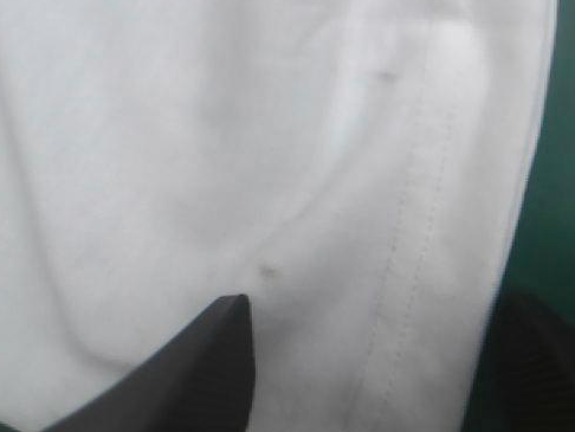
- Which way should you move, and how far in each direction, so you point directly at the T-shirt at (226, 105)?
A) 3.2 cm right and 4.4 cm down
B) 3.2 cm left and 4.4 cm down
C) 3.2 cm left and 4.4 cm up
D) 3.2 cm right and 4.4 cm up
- C
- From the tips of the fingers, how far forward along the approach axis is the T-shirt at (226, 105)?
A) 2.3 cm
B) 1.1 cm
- A
